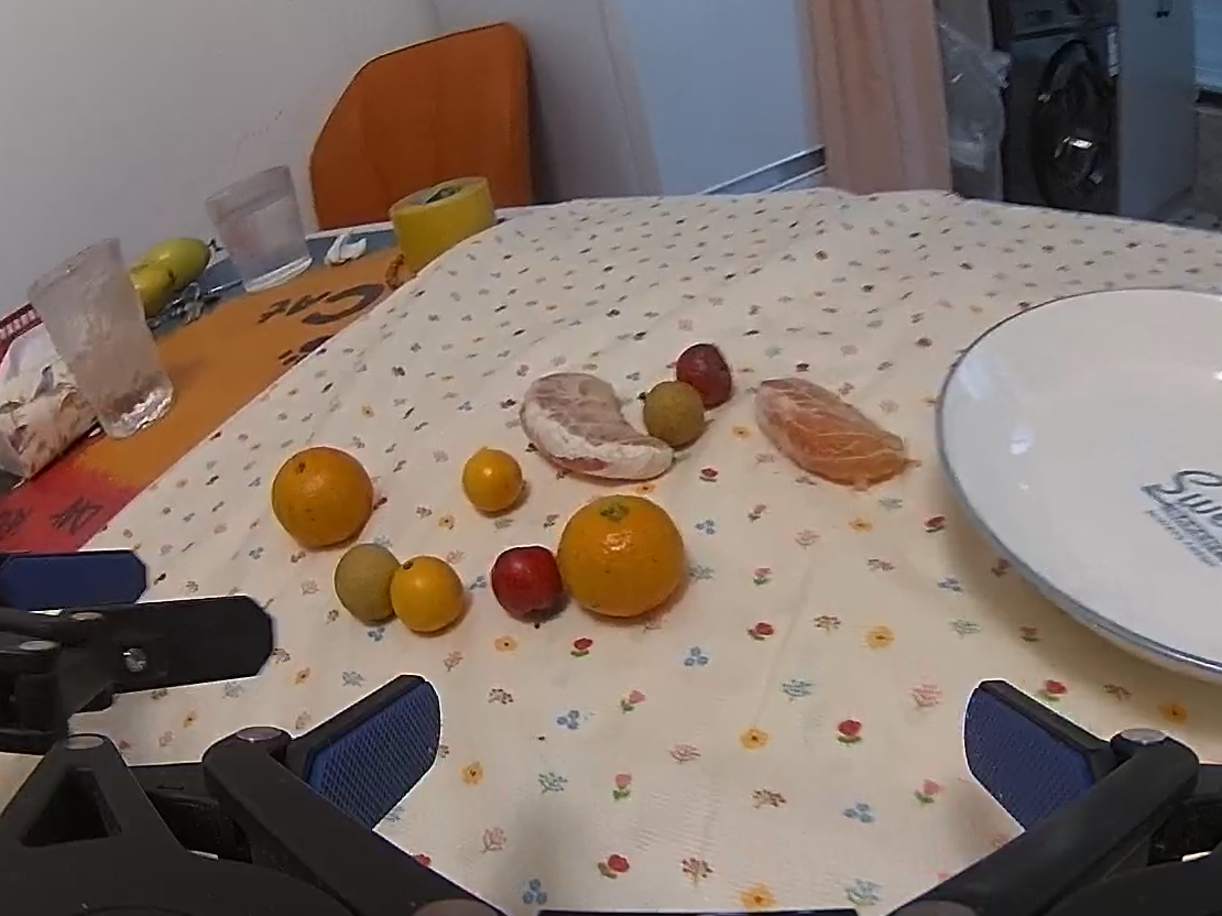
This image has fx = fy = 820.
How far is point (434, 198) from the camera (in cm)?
60.5
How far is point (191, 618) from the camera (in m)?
0.162
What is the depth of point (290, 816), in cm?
6.8
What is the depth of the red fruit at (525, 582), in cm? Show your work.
Physical span ≈ 2.4 cm
Edges: (517, 548), (534, 618)
Apparent span = √((534 - 517)² + (618 - 548)²) = 72 px
Distance from the camera = focal length · physical span / apparent span = 820 · 2.4 / 72 = 27.3 cm
